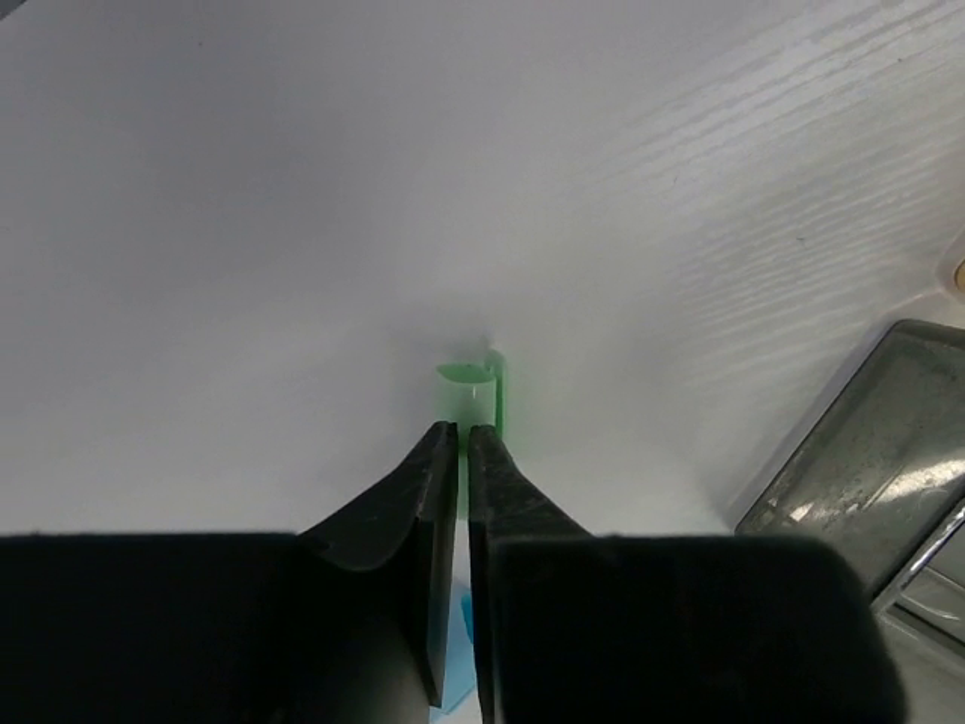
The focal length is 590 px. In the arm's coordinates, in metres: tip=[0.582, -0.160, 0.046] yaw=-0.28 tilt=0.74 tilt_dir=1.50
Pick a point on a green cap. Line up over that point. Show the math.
Green cap: pixel (472, 392)
Spot straight below the gripper: (480, 415)
Gap right in the image: about 0.004 m
Gap up in the image: about 0.012 m
Image right, in the arm's axes = (cos(yaw), sin(yaw)) = (cos(-0.28), sin(-0.28)) = (0.961, -0.276)
Image up, in the arm's axes = (-sin(yaw), cos(yaw)) = (0.276, 0.961)
Move = gap right * image right + gap up * image up = 0.004 * (0.961, -0.276) + 0.012 * (0.276, 0.961) = (0.007, 0.010) m
Target = tip + move = (0.582, -0.160) + (0.007, 0.010) = (0.589, -0.150) m
Length of the move = sqrt(0.007^2 + 0.010^2) = 0.012 m
Already lined up (within 0.02 m)? 0.012 < 0.02, so yes
